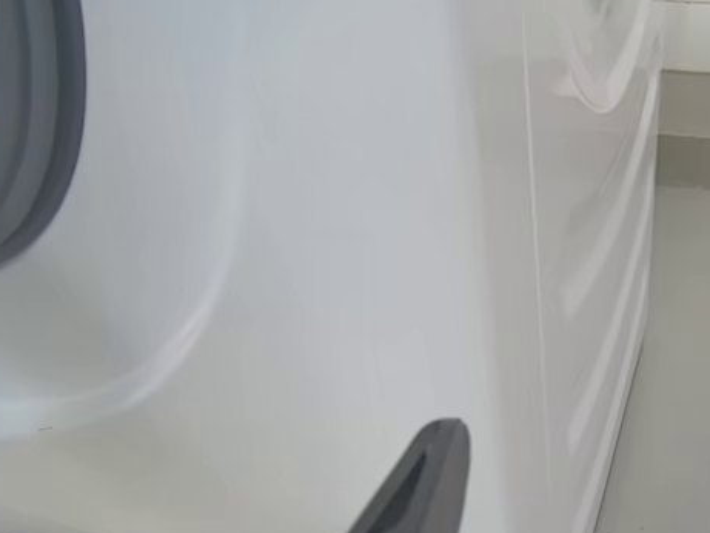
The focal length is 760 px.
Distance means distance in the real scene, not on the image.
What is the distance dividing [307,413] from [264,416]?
2.0cm

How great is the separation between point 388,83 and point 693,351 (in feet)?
1.783

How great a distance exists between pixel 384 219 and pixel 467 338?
46 mm

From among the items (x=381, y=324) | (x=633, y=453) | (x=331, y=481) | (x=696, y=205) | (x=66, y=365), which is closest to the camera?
(x=381, y=324)

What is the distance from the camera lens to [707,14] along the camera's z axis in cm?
91.6

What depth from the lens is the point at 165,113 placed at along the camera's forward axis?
0.875 feet

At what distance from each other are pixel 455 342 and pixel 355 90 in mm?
84

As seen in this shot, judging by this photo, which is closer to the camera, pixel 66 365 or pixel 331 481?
pixel 331 481

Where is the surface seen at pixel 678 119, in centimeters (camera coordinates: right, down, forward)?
(39.5, -19.0, 89.4)

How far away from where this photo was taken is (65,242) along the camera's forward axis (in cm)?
32.9

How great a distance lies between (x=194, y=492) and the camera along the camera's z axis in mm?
359

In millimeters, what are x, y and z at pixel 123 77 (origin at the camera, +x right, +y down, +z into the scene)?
(-68, -58, 267)

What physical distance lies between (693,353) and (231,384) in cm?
48.4

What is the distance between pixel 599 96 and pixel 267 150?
0.541 feet

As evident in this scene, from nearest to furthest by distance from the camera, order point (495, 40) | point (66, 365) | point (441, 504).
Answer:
point (441, 504), point (495, 40), point (66, 365)

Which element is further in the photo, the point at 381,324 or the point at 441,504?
the point at 381,324

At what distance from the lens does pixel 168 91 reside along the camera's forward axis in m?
0.261

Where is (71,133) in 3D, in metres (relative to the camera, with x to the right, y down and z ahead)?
(-0.091, -0.044, 0.293)

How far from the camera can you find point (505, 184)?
224mm

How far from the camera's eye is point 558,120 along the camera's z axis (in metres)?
0.266

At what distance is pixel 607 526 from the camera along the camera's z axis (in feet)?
1.693

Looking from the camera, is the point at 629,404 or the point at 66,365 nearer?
the point at 66,365

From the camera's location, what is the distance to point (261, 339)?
0.281m
